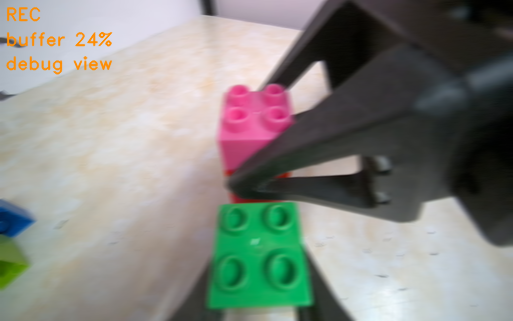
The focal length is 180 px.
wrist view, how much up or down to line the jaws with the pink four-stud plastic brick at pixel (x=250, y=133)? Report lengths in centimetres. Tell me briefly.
About 6.2 centimetres up.
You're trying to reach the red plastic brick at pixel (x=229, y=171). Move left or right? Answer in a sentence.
I'm going with left.
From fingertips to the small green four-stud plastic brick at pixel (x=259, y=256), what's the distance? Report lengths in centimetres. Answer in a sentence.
That's about 3.8 centimetres.
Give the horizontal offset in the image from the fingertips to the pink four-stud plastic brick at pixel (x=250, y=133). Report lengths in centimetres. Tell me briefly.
About 0.3 centimetres to the left.
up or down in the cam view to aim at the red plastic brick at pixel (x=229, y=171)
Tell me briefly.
Up, in its own frame.
